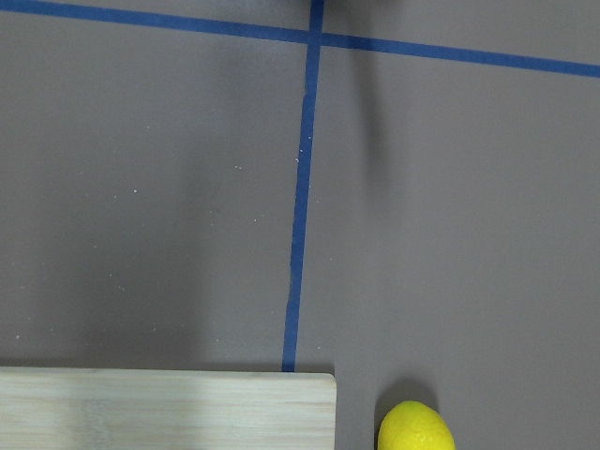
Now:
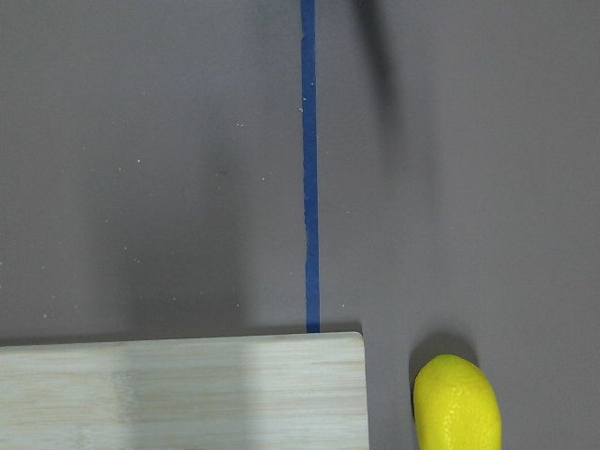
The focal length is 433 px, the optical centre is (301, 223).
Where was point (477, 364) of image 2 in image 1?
[439, 412]
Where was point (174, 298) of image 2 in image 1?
[155, 329]
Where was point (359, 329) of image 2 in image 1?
[332, 371]
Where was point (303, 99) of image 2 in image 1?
[300, 151]
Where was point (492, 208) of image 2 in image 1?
[461, 267]
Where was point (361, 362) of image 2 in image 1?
[332, 404]
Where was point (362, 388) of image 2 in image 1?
[331, 429]
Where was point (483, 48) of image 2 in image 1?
[463, 123]
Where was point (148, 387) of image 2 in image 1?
[119, 417]
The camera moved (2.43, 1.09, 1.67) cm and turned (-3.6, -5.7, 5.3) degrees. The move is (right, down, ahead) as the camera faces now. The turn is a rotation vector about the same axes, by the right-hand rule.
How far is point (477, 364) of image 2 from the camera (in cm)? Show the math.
Same point in image 1: (439, 412)
Lens distortion: small
With the camera's turn undone = (439, 412) rotated by (3.6, 5.7, -5.3) degrees = (500, 372)
Shift in x = 500 - 477 = 23 px
Pixels from centre = 500 - 301 = 199 px
Depth = (focal length × move right - pixels from centre × move ahead) / shift = (433 × 2.43 - 199 × 1.67) / 23 = (1052.19 - 332.33) / 23 = 719.86 / 23 = 31.3 cm
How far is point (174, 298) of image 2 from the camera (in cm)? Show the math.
Same point in image 1: (155, 329)
Lens distortion: small
With the camera's turn undone = (155, 329) rotated by (3.6, 5.7, -5.3) degrees = (212, 309)
Shift in x = 212 - 174 = 38 px
Pixels from centre = 212 - 301 = -89 px
Depth = (focal length × move right - pixels from centre × move ahead) / shift = (433 × 2.43 - (-89) × 1.67) / 38 = (1052.19 - (-148.63)) / 38 = 1200.82 / 38 = 31.6 cm
